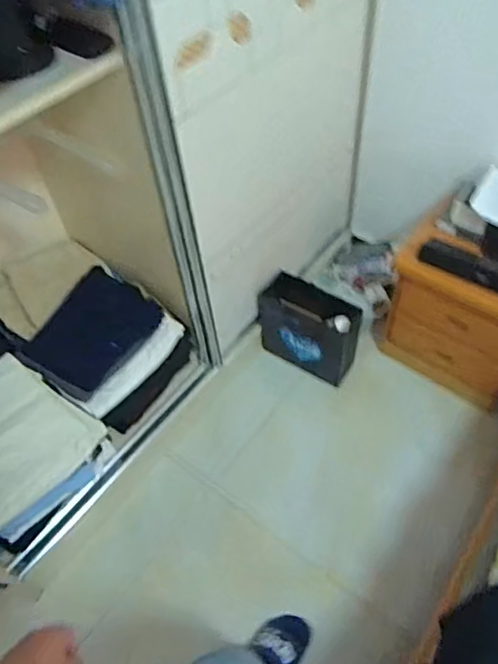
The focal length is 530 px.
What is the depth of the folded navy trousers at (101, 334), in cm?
151.5
